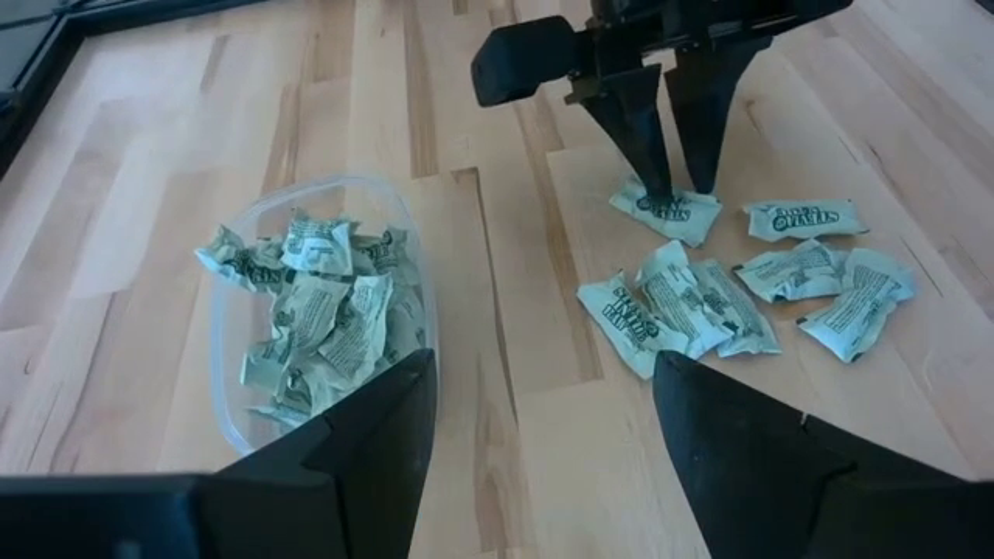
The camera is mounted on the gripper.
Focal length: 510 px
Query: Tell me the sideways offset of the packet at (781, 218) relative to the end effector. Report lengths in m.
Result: 0.135 m right
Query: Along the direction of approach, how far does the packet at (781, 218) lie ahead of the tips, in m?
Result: 0.162 m
